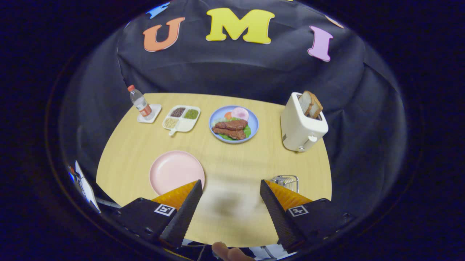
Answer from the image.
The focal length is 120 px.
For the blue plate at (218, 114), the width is 21 cm.
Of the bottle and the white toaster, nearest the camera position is the white toaster.
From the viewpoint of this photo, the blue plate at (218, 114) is 52 cm away.
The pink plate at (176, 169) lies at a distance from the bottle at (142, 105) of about 37 cm.
